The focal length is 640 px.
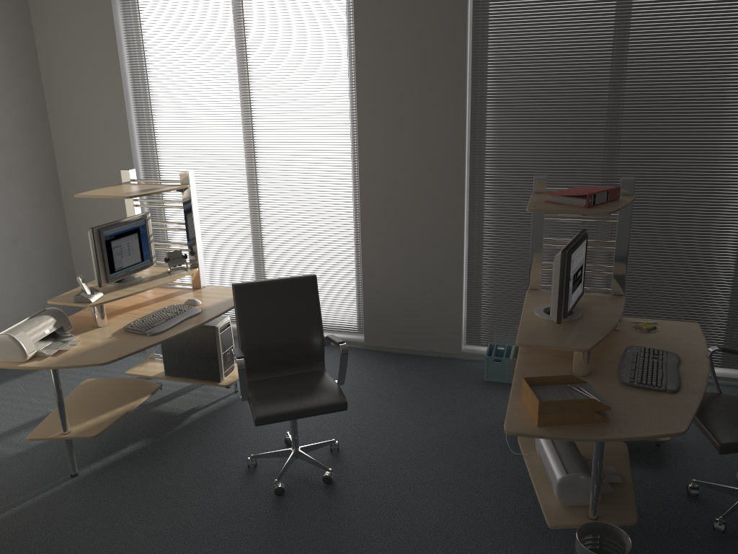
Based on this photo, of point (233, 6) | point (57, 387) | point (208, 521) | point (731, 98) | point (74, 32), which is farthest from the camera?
point (74, 32)

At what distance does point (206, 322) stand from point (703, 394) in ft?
8.95

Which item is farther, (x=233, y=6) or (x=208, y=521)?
(x=233, y=6)

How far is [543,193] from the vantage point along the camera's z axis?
3639mm

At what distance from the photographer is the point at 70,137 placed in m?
5.51

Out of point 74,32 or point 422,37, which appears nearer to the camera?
point 422,37

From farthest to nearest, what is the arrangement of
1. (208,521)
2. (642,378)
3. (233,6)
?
1. (233,6)
2. (208,521)
3. (642,378)

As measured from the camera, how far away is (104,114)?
534cm

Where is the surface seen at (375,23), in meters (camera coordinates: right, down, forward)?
(0.05, -1.78, 4.49)

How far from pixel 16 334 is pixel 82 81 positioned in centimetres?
276

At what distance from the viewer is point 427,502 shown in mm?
3351

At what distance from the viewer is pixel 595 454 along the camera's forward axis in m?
2.68

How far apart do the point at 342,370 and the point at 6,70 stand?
12.6 ft

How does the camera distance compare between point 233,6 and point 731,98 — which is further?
point 233,6

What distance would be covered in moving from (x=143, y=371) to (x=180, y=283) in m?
0.70

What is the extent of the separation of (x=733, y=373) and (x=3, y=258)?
5.64 metres

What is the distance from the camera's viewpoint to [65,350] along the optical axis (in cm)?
355

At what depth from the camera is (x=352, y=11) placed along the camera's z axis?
457 cm

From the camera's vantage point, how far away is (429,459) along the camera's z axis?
372 centimetres

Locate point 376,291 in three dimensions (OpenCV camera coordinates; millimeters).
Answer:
(60, 118, 5092)

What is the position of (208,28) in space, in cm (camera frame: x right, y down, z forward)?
(-123, -191, 492)

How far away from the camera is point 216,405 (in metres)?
4.41

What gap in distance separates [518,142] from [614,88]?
2.30 feet
